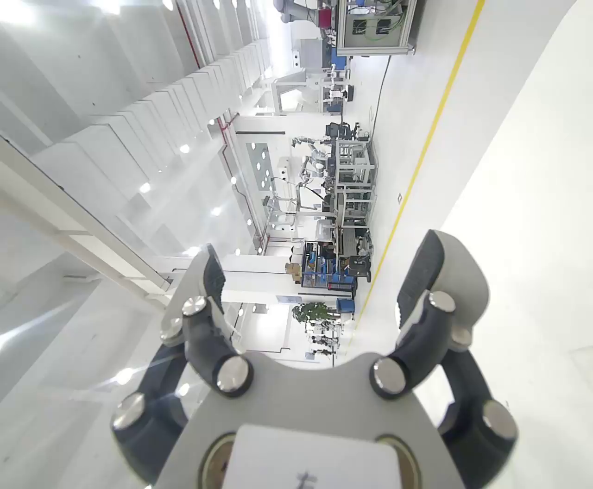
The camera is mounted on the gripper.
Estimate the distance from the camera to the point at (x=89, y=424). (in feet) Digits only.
11.5
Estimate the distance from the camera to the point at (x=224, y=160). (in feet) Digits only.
20.0
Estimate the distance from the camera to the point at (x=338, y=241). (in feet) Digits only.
15.0
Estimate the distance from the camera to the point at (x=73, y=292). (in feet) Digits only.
13.4
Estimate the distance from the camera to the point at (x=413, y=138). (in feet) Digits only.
8.1
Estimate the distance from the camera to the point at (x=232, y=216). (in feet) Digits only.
22.9
